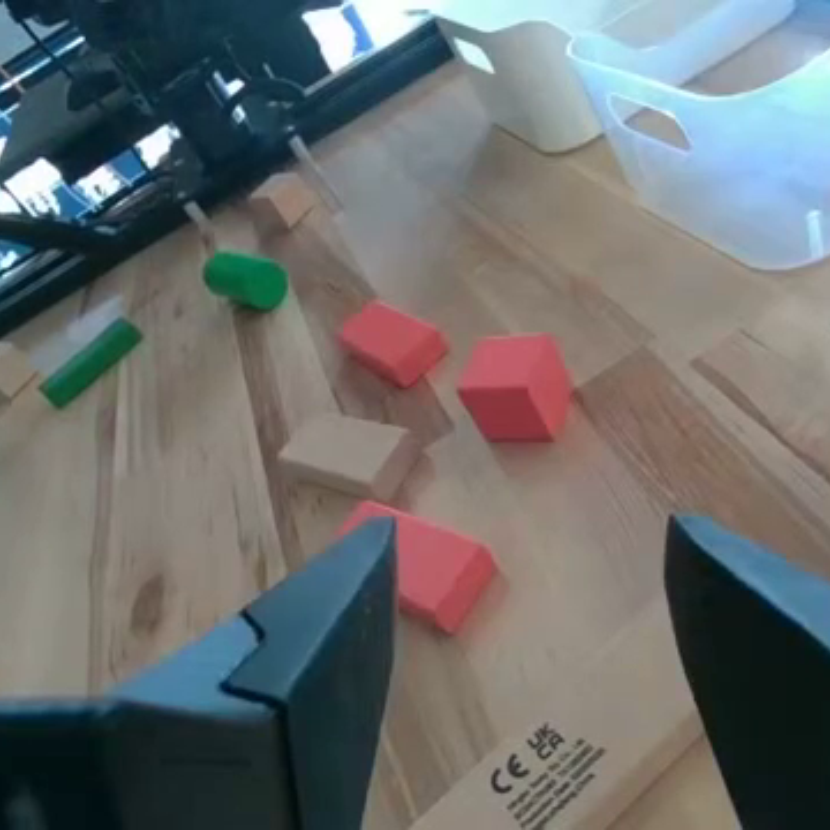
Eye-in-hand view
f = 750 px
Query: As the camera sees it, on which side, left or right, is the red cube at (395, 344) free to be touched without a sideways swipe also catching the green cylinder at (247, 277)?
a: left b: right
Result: b: right
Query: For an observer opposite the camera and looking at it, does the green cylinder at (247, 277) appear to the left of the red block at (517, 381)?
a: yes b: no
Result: b: no
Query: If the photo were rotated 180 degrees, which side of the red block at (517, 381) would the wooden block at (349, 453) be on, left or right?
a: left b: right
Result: b: right
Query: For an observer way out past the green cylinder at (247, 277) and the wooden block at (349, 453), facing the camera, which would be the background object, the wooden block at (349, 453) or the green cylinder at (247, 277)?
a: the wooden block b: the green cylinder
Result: a: the wooden block
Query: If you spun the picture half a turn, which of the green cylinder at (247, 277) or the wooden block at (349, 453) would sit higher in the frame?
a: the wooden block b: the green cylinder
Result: a: the wooden block
